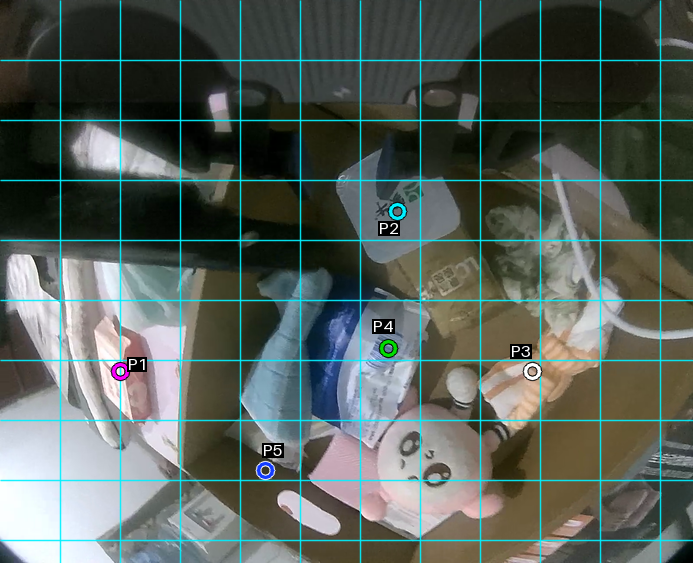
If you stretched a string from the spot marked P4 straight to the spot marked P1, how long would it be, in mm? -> Somewhere around 469 mm.
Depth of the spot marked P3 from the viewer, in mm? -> Approximately 185 mm.
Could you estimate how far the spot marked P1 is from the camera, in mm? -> It's about 426 mm away.
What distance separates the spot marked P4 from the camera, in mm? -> I'd estimate 220 mm.
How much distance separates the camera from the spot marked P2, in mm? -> Maybe 186 mm.
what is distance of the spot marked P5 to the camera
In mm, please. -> Close to 312 mm.
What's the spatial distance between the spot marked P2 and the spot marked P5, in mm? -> Roughly 319 mm in a straight line.
